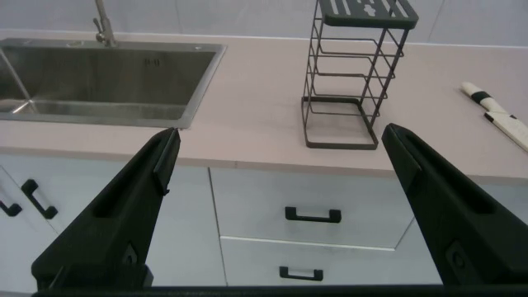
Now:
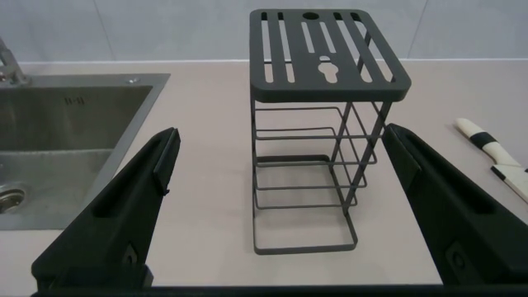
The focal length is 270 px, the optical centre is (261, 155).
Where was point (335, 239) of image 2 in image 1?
[362, 141]
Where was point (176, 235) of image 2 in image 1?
[250, 136]
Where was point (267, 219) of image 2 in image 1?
[313, 132]
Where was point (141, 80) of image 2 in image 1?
[205, 47]
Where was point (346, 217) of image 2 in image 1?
[370, 132]
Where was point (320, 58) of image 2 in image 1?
[365, 5]
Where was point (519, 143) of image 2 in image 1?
[511, 102]
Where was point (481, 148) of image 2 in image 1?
[478, 102]
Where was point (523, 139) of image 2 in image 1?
[515, 100]
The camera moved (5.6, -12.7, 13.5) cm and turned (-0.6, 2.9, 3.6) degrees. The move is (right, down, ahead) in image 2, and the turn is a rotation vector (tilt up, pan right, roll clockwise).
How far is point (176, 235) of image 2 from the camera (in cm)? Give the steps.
Same point in image 1: (250, 136)
Lens distortion: small
Corrected for the turn = (250, 136) rotated by (0.6, -2.9, -3.6) degrees = (235, 134)
Parallax in y = 134 - 235 = -101 px
Pixels from centre = 134 - 155 = -21 px
Depth = (focal length * move down - pixels from centre * move ahead) / parallax = (270 * (-12.7) - (-21) * 13.5) / (-101) = (-3429 - (-283.5)) / (-101) = -3145.5 / (-101) = 31.1 cm
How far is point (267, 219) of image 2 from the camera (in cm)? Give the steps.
Same point in image 1: (313, 132)
Lens distortion: small
Corrected for the turn = (313, 132) rotated by (0.6, -2.9, -3.6) degrees = (297, 127)
Parallax in y = 127 - 219 = -92 px
Pixels from centre = 127 - 155 = -28 px
Depth = (focal length * move down - pixels from centre * move ahead) / parallax = (270 * (-12.7) - (-28) * 13.5) / (-92) = (-3429 - (-378)) / (-92) = -3051 / (-92) = 33.2 cm
